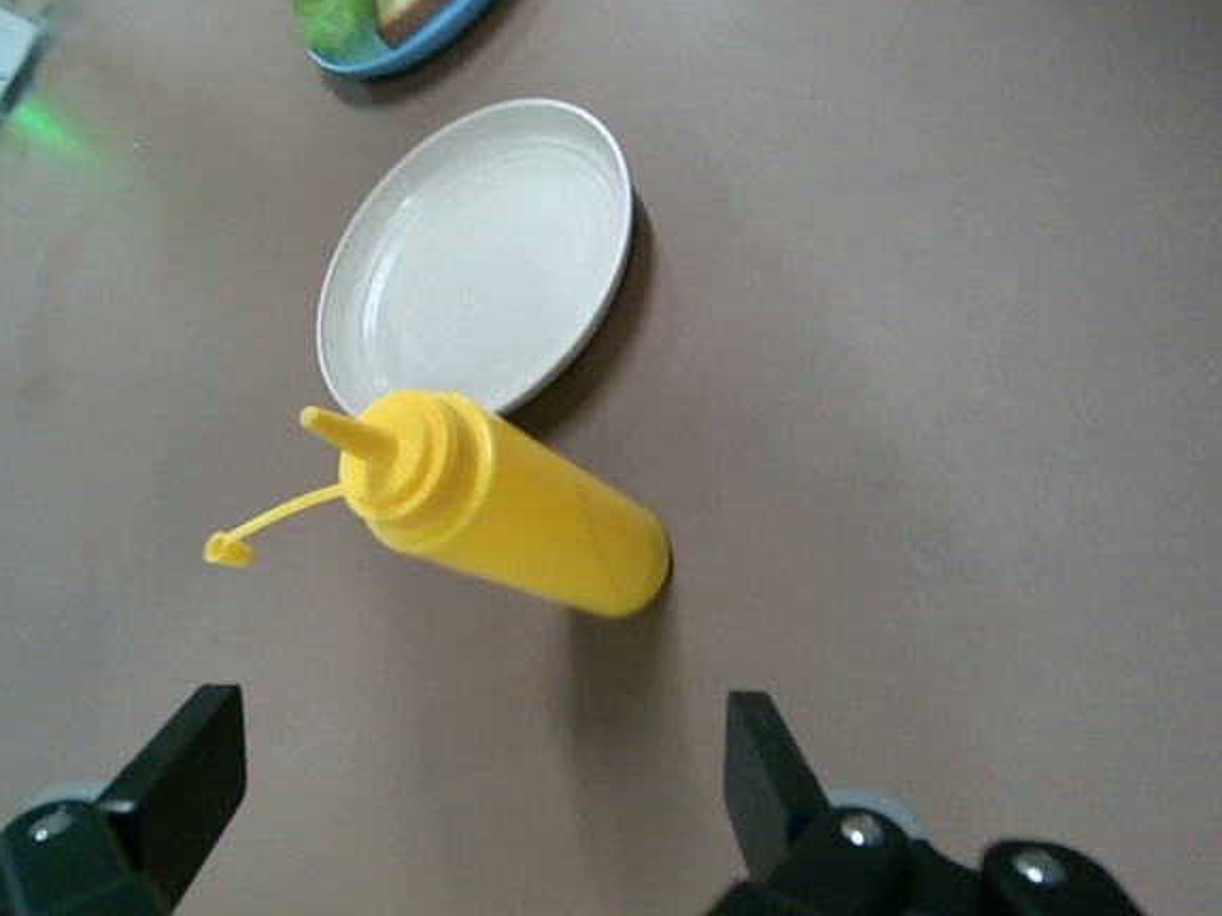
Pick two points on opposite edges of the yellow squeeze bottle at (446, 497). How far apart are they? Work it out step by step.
Actual span ≈ 4.8 cm
Edge pixels: (438, 562), (461, 396)
Span in the image = √((461 - 438)² + (562 - 396)²) = 168 px
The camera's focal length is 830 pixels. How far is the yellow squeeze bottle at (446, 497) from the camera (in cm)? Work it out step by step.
Depth = focal length · actual span / span in the image = 830 · 4.8 / 168 = 23.7 cm
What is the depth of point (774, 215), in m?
0.37
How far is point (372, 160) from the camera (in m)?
0.55
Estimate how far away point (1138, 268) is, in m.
0.28
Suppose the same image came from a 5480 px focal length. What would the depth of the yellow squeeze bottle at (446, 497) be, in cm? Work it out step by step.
Depth = focal length · actual span / span in the image = 5480 · 4.8 / 168 = 156.6 cm
